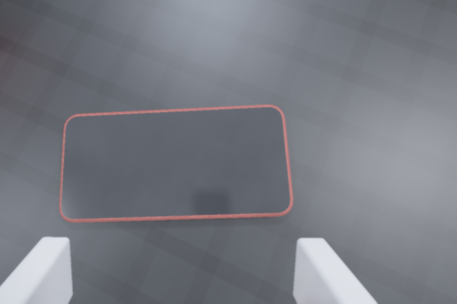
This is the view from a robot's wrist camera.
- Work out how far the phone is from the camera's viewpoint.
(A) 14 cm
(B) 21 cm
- (B)
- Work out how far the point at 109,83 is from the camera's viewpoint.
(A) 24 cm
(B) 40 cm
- (A)
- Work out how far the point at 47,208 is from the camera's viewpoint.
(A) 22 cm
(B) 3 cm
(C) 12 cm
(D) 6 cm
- (A)
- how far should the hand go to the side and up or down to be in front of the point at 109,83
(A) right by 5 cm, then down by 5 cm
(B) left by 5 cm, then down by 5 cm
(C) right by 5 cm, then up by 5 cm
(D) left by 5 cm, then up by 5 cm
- (D)
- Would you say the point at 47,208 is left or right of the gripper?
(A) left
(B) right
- (A)
